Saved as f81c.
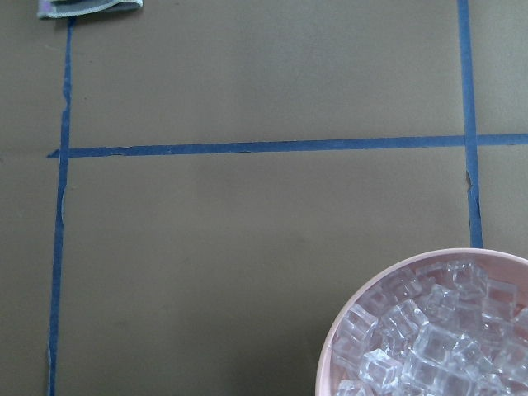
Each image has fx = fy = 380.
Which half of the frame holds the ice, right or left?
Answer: right
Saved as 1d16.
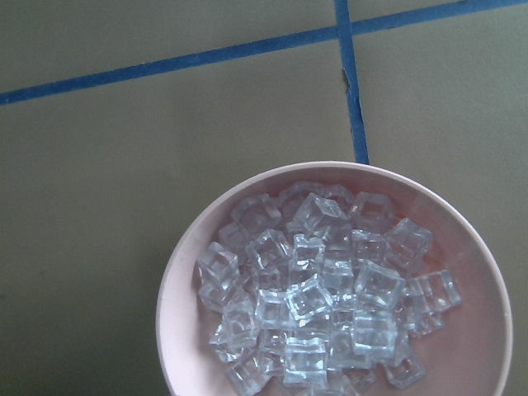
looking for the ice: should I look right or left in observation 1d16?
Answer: right
